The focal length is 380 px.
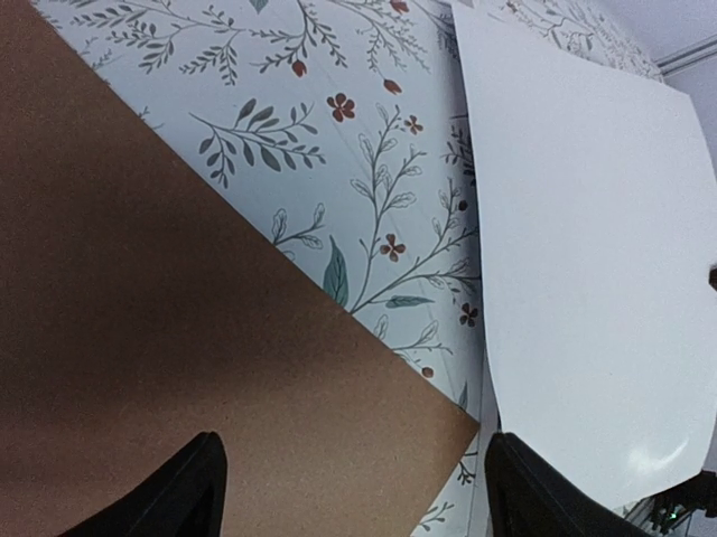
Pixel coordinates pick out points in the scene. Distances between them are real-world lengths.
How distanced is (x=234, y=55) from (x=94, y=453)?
19.7 centimetres

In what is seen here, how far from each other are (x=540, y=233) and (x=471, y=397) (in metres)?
0.125

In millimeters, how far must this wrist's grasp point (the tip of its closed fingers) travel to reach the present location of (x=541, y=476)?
48

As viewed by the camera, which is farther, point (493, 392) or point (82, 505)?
point (493, 392)

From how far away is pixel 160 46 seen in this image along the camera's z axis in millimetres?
150

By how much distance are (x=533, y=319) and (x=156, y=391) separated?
0.222 meters

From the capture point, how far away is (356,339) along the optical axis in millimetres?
178

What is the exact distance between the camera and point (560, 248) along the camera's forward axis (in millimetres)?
258

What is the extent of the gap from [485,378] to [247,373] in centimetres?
13.7

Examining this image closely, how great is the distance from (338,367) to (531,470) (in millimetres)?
113

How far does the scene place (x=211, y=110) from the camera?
0.525 ft

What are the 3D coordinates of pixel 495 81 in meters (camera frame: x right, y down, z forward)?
(0.104, -0.135, 0.247)

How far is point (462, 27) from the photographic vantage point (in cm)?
24.2

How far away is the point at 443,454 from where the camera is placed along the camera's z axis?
19.3cm

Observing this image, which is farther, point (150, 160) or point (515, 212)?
point (515, 212)

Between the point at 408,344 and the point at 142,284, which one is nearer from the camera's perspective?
the point at 142,284

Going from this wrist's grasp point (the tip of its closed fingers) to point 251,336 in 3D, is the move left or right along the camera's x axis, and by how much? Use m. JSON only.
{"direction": "left", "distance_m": 0.045}

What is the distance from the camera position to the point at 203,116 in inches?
6.22

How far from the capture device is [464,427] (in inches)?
7.93

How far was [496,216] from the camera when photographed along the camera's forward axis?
22.8cm

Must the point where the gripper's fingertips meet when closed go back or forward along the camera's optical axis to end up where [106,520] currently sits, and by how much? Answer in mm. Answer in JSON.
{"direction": "back", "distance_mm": 45}

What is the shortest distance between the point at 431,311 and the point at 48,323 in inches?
7.26

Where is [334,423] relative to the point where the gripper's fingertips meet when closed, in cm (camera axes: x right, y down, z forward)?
(-1.0, 2.4, 7.5)

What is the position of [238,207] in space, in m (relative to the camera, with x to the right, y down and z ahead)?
(-0.052, -0.025, 0.162)

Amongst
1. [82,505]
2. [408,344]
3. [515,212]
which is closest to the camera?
[82,505]

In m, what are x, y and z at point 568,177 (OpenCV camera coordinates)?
(0.175, -0.071, 0.275)

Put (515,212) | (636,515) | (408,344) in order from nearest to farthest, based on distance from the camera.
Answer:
(408,344), (515,212), (636,515)
